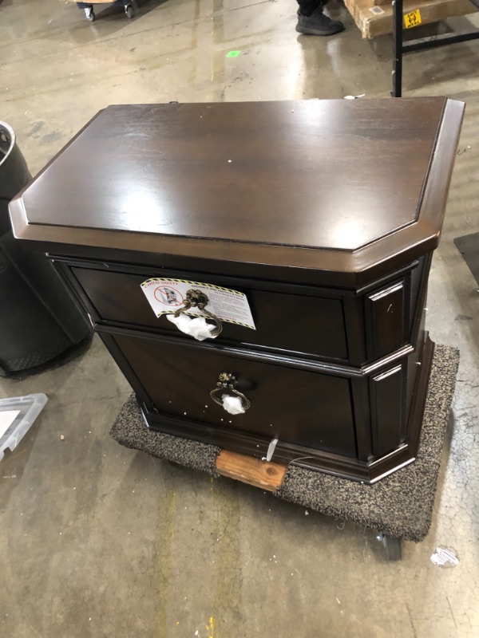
Prompt: Okay, the carpeted dolly versus the white plastic wrap on handle located at (x=193, y=326): which one's closer to the camera?
Response: the white plastic wrap on handle

Prompt: Tell me if the upper drawer located at (x=265, y=307) is nearer to the camera than 24 inches.
Response: no

Prompt: Tell me how far into the scene the black shoe sits, measured from the camera.
Response: about 105.6 inches

Prompt: From the black shoe located at (x=318, y=24), how far is the white plastic wrap on handle located at (x=193, y=326)?
Response: about 81.9 inches

